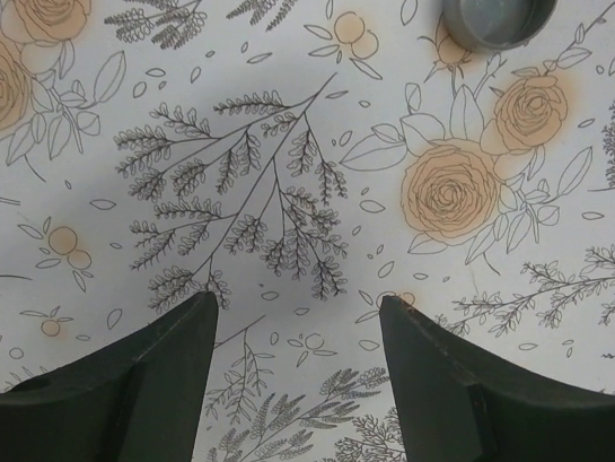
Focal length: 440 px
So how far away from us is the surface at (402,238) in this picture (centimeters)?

Its depth is about 18.1 centimeters.

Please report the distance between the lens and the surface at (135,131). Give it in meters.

It's roughly 0.168 meters from the lens.

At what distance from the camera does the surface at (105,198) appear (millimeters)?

About 175 millimeters from the camera.

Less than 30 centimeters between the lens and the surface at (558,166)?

yes

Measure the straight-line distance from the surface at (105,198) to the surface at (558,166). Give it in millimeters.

Approximately 178 millimeters.

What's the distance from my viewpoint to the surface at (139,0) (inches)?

Somewhere near 6.1 inches.

